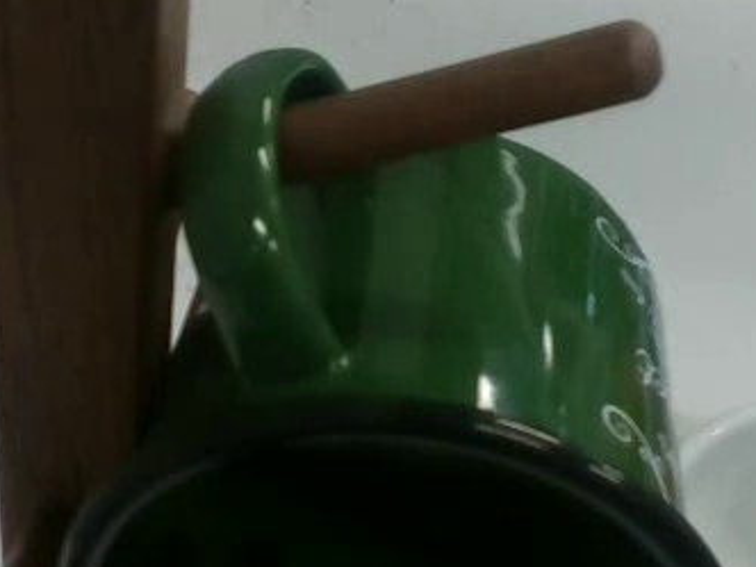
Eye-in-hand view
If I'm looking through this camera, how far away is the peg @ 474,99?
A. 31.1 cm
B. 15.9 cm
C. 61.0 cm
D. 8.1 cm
B.
